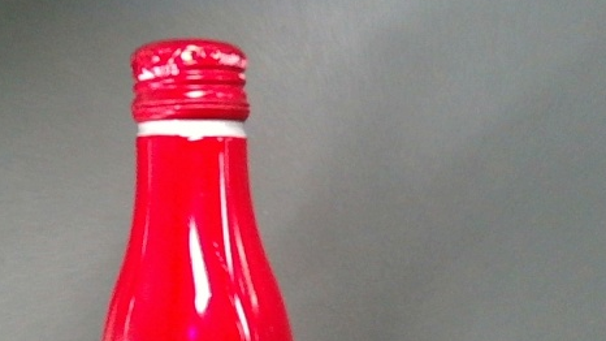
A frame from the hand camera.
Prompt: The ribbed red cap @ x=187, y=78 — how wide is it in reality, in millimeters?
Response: approximately 15 mm

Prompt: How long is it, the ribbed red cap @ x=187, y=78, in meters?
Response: approximately 0.022 m

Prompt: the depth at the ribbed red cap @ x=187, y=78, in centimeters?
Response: approximately 9.7 cm

